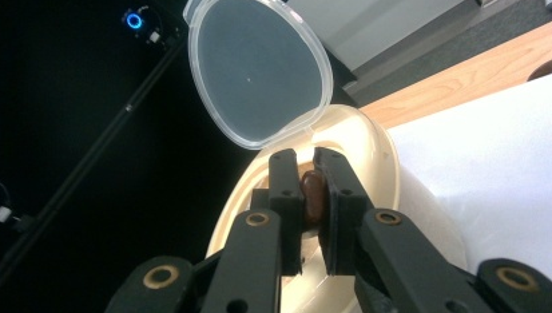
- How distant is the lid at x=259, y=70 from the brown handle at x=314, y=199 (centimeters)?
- Roughly 17.5cm.
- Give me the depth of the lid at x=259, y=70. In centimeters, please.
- Roughly 24.0cm.
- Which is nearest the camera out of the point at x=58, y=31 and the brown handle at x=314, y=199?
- The brown handle at x=314, y=199.
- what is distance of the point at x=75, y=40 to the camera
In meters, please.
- Roughly 1.166m.
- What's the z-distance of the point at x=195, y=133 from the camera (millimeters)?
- Roughly 1359mm.
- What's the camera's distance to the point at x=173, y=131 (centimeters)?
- Roughly 130.0cm.
